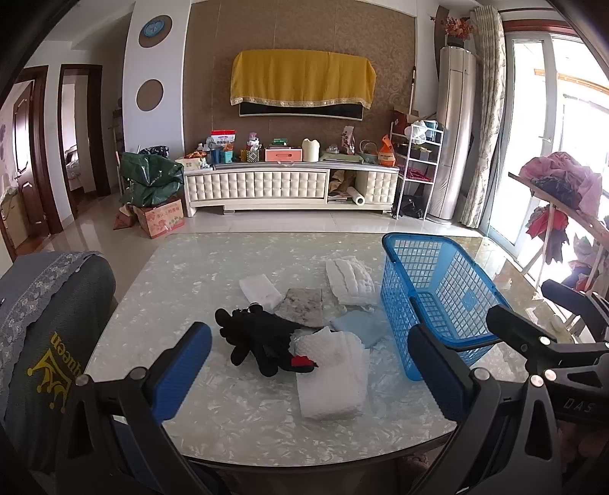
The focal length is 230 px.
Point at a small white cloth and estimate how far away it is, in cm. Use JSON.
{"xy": [260, 287], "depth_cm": 42.8}
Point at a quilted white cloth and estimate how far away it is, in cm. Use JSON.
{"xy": [352, 280], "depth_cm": 44.6}
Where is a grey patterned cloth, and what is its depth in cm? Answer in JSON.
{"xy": [305, 310], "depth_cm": 40.0}
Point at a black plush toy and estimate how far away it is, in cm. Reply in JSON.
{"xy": [258, 337], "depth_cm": 29.6}
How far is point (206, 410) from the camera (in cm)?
23.6
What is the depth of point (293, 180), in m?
1.604
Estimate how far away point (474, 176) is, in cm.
157.3
